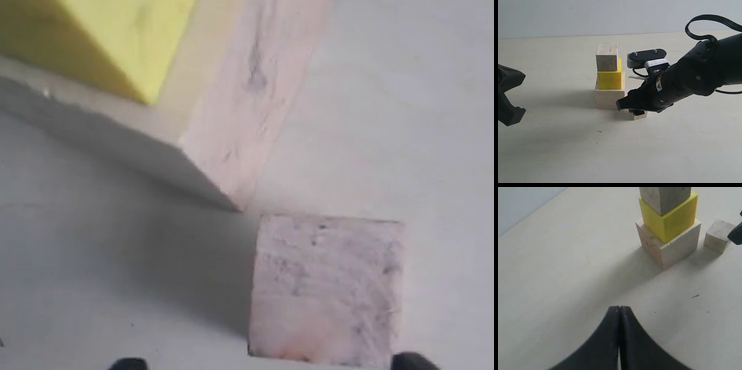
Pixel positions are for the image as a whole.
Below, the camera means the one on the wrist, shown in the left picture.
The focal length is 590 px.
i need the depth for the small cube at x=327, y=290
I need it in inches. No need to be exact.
About 6 inches.
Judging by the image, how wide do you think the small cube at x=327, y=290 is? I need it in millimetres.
About 38 millimetres.
